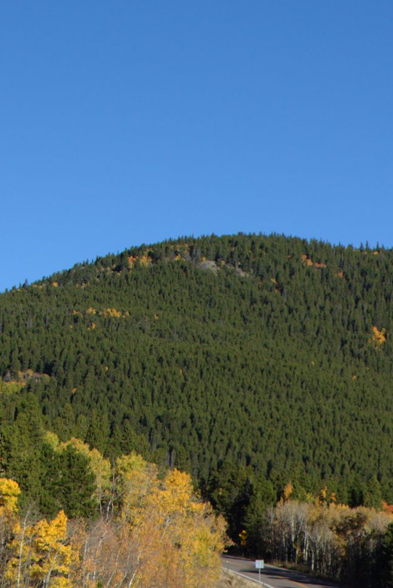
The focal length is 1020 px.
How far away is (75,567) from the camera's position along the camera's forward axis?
6995 cm

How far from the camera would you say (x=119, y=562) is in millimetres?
72401

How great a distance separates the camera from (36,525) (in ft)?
237

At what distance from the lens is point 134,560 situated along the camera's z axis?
73.1 metres

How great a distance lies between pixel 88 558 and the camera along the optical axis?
68.5 metres

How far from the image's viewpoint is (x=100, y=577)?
70.8 m

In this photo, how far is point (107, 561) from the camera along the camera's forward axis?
7176 centimetres

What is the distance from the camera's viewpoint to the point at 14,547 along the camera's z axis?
238 feet

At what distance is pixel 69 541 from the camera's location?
7069cm
